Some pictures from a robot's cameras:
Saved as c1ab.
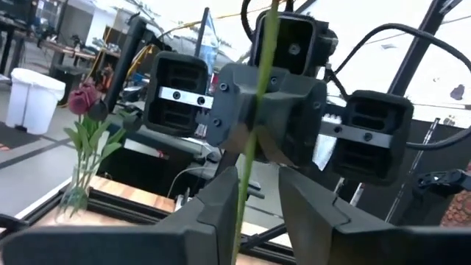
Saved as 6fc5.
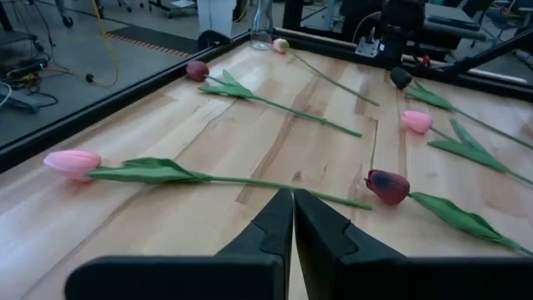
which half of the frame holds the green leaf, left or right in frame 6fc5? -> right
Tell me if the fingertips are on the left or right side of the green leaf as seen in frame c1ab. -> right
